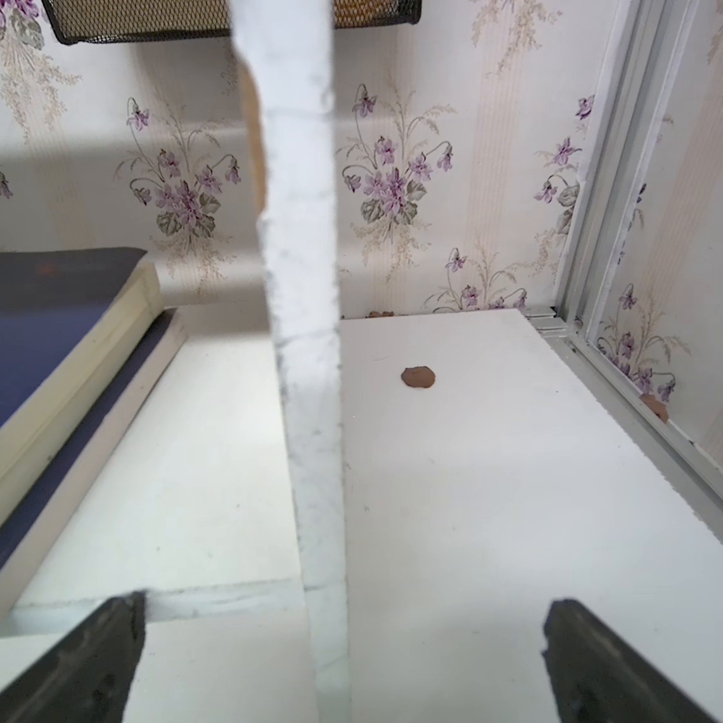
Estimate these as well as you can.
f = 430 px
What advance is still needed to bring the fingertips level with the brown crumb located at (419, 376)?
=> 27.9 cm
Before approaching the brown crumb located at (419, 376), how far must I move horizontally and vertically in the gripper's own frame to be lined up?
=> right by 7.5 cm; down by 8.0 cm
